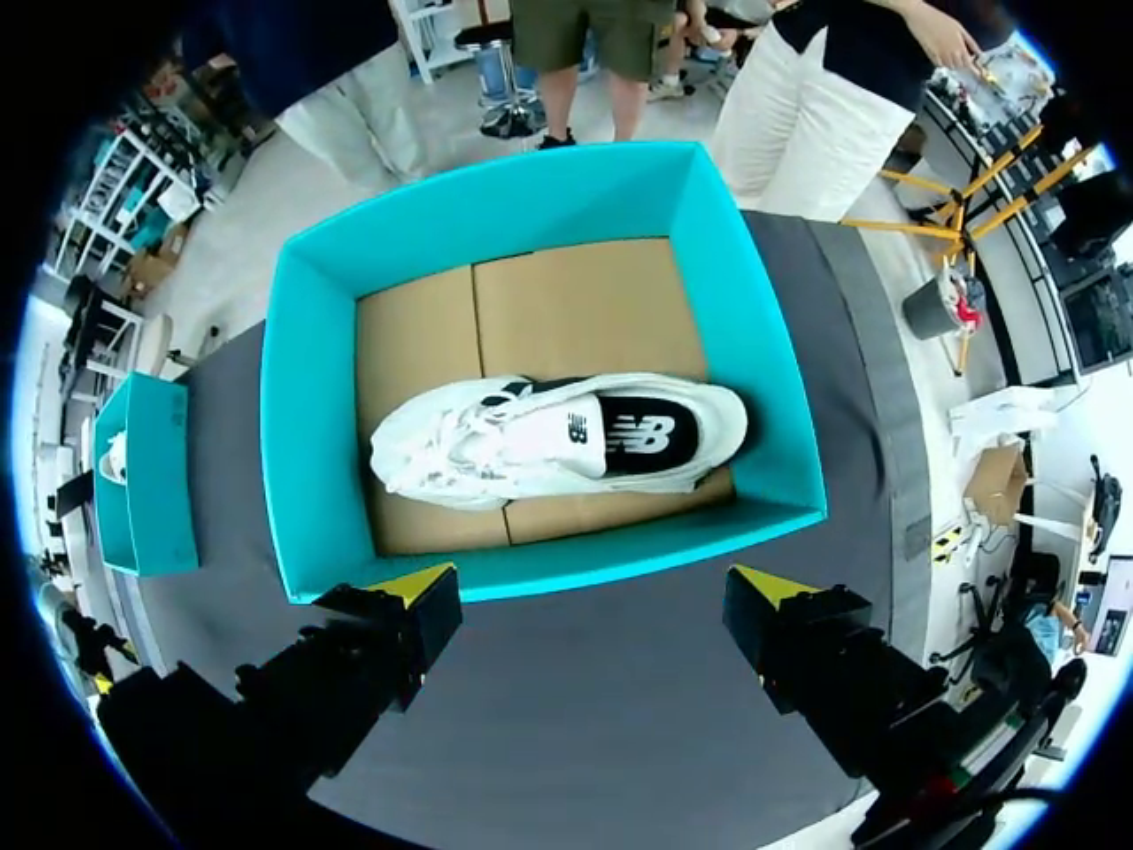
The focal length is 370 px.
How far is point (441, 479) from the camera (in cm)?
24.3
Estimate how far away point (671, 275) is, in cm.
34.8
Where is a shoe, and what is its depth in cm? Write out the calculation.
Position in the image: (516, 445)
Edges: (554, 385), (564, 495)
Size in pixels = sqrt((564 - 554)**2 + (495 - 385)**2) = 110 px
True size ~ 7.0 cm
Depth = focal length * true size / size in pixels = 370 * 7.0 / 110 = 23.5 cm
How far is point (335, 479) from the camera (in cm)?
27.2
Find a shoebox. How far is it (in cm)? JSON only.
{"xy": [533, 197], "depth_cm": 26.4}
